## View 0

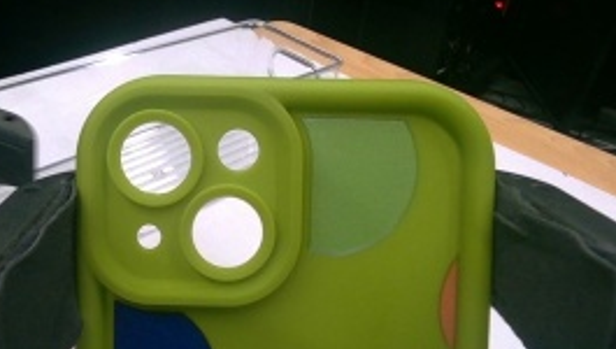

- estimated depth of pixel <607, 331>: 0.07 m.
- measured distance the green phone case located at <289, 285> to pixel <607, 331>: 0.04 m.
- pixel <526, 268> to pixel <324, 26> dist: 1.59 m.
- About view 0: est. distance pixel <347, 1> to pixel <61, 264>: 1.58 m.
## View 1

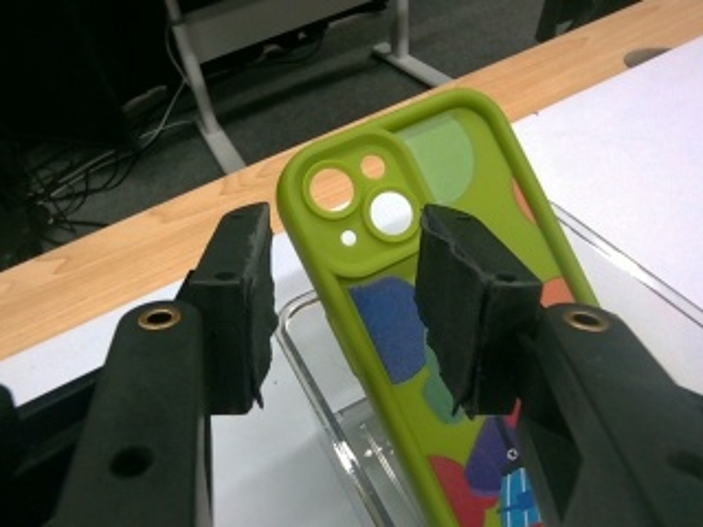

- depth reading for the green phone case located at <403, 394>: 0.13 m.
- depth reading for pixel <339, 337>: 0.13 m.
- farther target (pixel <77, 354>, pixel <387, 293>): Pixel <77, 354>.
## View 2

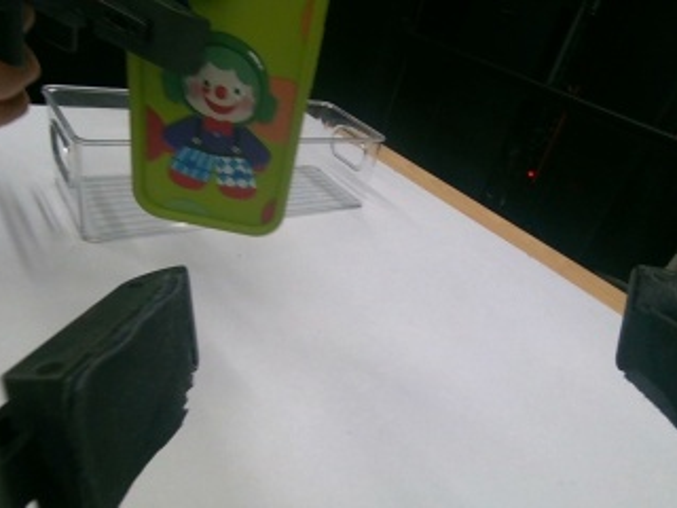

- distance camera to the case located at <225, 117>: 0.20 m.
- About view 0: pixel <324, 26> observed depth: 1.60 m.
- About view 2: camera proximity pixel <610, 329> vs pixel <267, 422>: Pixel <267, 422>.
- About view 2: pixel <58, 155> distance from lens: 0.34 m.
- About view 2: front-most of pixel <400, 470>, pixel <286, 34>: Pixel <286, 34>.
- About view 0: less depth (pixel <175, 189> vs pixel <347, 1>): Pixel <175, 189>.
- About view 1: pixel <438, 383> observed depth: 0.14 m.
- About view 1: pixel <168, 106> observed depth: 1.74 m.
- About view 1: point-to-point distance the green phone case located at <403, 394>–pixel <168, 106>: 1.86 m.
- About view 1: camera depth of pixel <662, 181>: 0.27 m.
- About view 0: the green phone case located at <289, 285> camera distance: 0.09 m.
